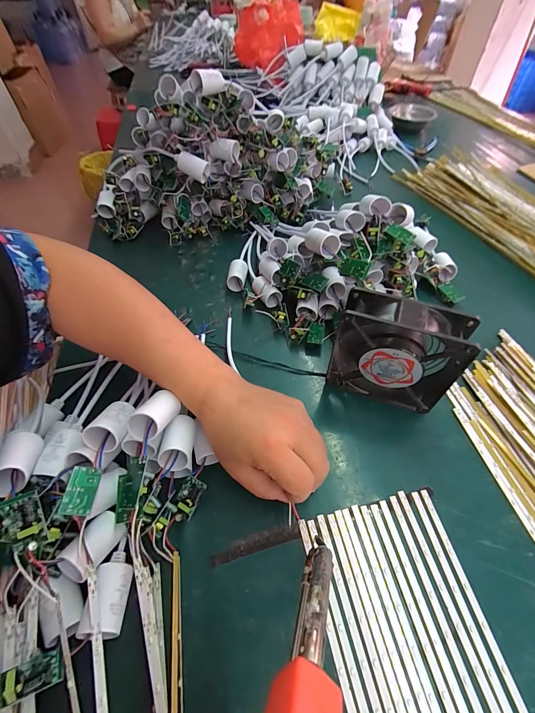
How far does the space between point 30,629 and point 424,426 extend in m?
0.378

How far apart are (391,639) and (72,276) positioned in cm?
39.8

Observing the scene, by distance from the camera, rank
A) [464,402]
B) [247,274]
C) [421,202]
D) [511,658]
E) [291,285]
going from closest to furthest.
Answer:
[511,658], [464,402], [291,285], [247,274], [421,202]

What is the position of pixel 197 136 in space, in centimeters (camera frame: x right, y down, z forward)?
(-10.5, -33.6, 48.8)

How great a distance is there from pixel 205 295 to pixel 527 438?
43.7 cm

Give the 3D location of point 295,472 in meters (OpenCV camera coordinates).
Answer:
(0.021, 0.087, 0.227)

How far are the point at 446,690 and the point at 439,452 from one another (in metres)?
0.181

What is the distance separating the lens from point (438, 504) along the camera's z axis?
284 millimetres

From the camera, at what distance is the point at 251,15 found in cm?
107.1

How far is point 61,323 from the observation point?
0.968 feet

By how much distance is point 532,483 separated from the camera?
289 mm

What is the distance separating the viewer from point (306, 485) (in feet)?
0.753

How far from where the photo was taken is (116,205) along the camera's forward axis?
1.862 feet

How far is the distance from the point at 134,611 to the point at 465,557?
0.278m

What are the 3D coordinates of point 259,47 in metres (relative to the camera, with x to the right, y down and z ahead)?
(-0.024, -1.069, 1.107)

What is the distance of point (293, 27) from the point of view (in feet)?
3.422

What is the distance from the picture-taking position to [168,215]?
56.1 centimetres

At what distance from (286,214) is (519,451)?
51.1cm

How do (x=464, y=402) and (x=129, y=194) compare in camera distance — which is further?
(x=129, y=194)

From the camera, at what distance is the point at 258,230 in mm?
561

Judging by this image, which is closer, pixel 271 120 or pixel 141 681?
pixel 141 681

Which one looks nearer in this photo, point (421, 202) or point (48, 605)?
point (48, 605)

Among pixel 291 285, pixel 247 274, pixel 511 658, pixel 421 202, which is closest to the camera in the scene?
pixel 511 658
